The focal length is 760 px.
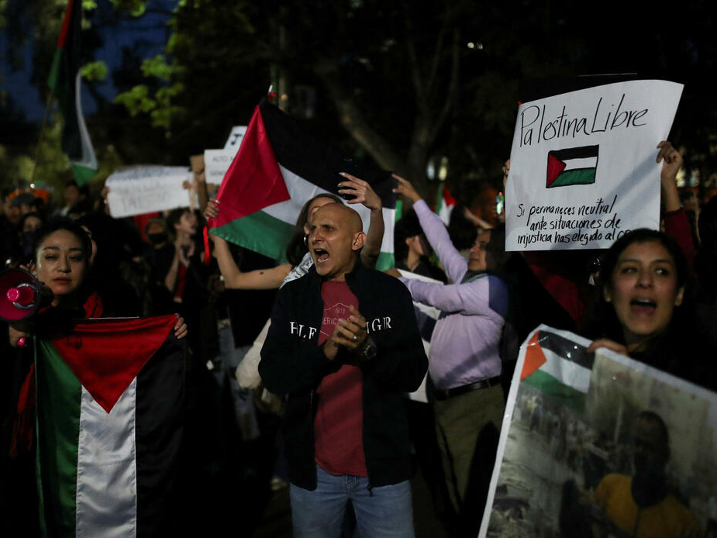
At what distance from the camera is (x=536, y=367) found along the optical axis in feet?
8.12

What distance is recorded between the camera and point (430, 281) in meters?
5.14

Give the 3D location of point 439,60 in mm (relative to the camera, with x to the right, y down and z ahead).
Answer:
(1783, -4576, 16712)

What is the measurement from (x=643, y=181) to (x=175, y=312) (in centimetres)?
390

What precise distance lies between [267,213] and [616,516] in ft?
10.1

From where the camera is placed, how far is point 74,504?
3715 millimetres

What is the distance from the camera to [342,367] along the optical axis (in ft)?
10.6

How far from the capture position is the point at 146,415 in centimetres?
385

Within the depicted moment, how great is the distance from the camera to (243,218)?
463cm

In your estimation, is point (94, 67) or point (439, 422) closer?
point (439, 422)

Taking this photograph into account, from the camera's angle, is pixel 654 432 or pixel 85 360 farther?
pixel 85 360

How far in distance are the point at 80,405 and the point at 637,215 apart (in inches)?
108

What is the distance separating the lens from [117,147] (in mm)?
41056

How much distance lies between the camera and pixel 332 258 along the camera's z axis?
326 centimetres

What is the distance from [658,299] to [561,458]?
597 millimetres

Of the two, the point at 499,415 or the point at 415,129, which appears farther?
the point at 415,129

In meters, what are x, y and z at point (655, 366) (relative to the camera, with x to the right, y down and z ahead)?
(0.90, 0.30, 2.33)

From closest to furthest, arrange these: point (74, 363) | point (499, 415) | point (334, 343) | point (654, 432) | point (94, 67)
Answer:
point (654, 432) < point (334, 343) < point (74, 363) < point (499, 415) < point (94, 67)

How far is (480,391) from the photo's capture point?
4.58m

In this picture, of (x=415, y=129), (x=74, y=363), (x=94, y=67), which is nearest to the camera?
(x=74, y=363)

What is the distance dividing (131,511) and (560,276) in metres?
2.39

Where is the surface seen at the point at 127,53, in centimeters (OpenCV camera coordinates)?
(-843, -788, 2769)

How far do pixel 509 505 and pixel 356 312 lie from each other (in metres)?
0.84
